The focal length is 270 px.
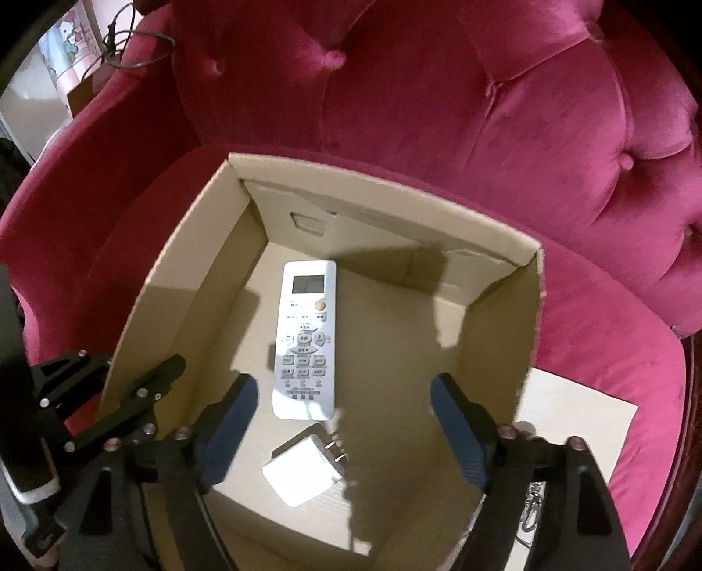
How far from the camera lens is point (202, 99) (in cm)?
28.9

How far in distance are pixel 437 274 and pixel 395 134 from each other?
0.601 feet

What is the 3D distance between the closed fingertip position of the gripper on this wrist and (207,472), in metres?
0.082

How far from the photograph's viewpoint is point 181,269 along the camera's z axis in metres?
0.151

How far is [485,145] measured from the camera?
0.723 feet

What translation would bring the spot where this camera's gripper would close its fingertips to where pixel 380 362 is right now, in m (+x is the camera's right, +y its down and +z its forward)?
(0.027, 0.011, 0.086)

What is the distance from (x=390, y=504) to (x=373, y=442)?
59 millimetres

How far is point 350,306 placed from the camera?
0.232m

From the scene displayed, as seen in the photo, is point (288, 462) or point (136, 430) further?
point (288, 462)

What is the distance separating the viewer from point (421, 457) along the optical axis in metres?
0.186

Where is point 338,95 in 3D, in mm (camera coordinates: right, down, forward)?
(-9, -238, 243)

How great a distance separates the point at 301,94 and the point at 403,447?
0.388 meters

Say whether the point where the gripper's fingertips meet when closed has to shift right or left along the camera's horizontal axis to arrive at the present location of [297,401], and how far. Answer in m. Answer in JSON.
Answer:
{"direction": "left", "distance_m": 0.036}

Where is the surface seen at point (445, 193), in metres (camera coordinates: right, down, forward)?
(0.122, -0.134, 0.295)

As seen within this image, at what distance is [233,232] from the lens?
189 mm

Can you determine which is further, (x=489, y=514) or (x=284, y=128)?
(x=284, y=128)

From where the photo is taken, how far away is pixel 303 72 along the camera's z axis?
22.9 centimetres

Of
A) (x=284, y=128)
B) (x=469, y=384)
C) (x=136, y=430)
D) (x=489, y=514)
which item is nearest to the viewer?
(x=489, y=514)

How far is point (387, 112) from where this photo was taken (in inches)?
9.47

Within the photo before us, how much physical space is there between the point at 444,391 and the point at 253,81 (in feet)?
1.293

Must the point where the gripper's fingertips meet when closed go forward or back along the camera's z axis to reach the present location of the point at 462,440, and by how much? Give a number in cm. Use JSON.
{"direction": "back", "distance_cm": 5.2}

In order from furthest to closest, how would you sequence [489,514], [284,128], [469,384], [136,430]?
1. [284,128]
2. [469,384]
3. [136,430]
4. [489,514]

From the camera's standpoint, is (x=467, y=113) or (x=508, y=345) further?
(x=467, y=113)

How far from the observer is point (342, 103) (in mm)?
250

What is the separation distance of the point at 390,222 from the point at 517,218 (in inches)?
8.75

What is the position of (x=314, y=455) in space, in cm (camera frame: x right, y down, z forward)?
(-2.2, 10.8, 17.0)

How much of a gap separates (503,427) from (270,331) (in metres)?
0.196
